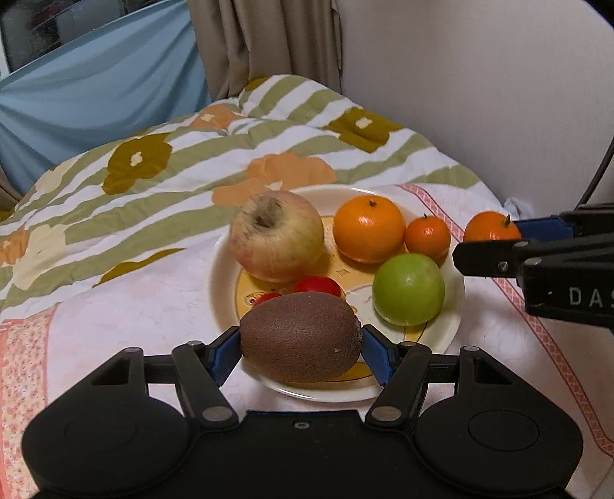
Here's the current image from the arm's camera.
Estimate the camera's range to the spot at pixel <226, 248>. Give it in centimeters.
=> approximately 23.3 centimeters
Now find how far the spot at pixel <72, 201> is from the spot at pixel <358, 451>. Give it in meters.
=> approximately 0.992 meters
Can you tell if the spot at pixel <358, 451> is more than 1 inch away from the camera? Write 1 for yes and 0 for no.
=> 1
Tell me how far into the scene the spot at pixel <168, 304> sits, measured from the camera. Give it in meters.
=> approximately 0.237 meters
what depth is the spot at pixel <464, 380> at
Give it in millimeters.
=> approximately 70 millimeters
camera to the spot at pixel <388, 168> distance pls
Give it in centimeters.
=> approximately 62.0 centimeters
